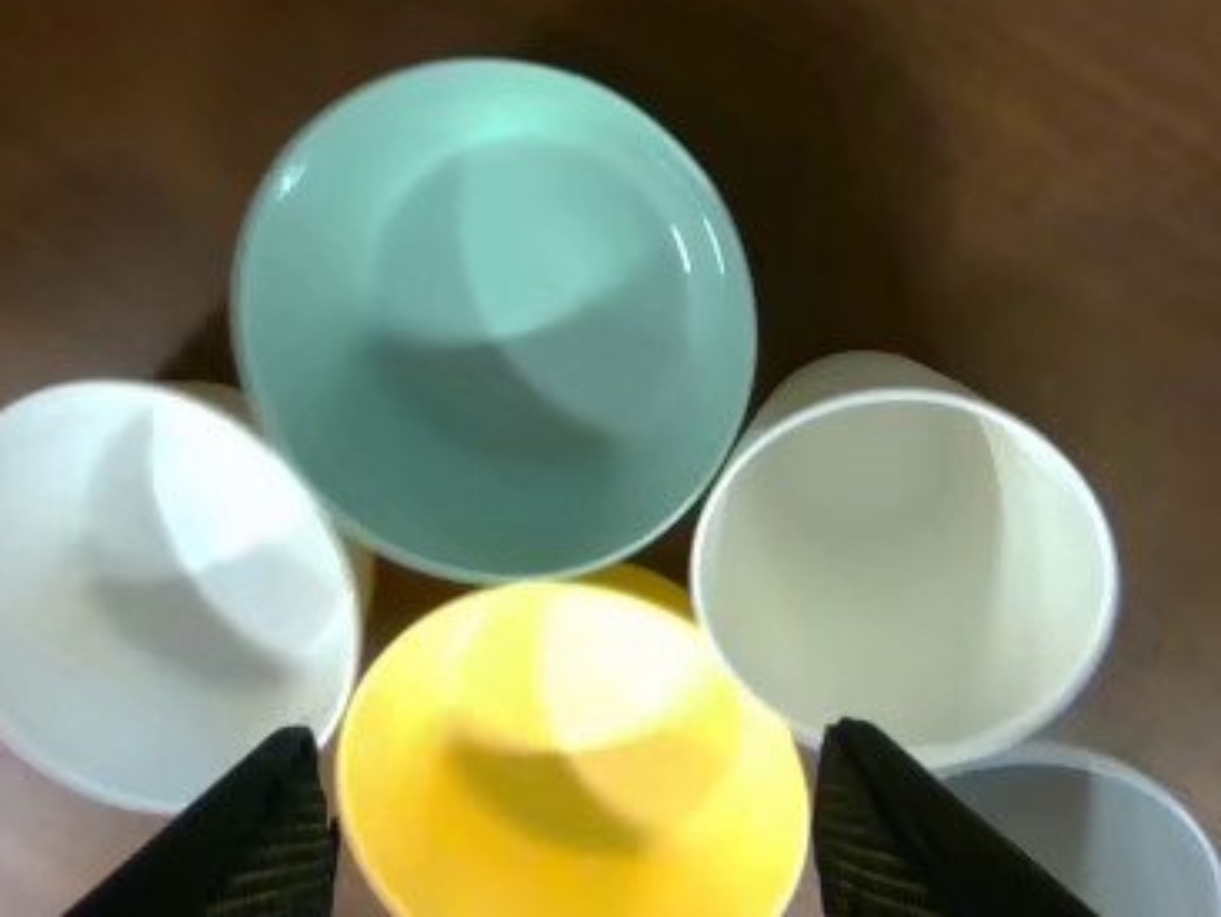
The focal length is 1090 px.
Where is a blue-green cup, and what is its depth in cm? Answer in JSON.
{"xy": [495, 325], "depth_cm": 29.4}
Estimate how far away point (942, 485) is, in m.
0.286
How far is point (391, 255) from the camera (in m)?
0.292
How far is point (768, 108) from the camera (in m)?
0.272
